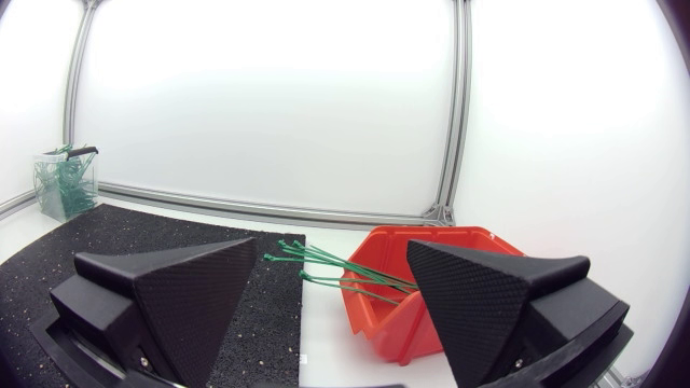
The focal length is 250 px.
What's the straight distance from the spot at [161, 45] over to the spot at [344, 32]? I need it in inches. Roughly 21.0 inches
Please tell me the depth of the spot at [327, 318] as seen from the camera. I need it in inches. Roughly 11.6 inches
Give the depth of the spot at [518, 263] relative to the camera. I need it in inches. Roughly 2.1 inches
Please report how much more distance separates the camera from the spot at [161, 45] than from the spot at [211, 277]. I need it in inches. Roughly 16.7 inches
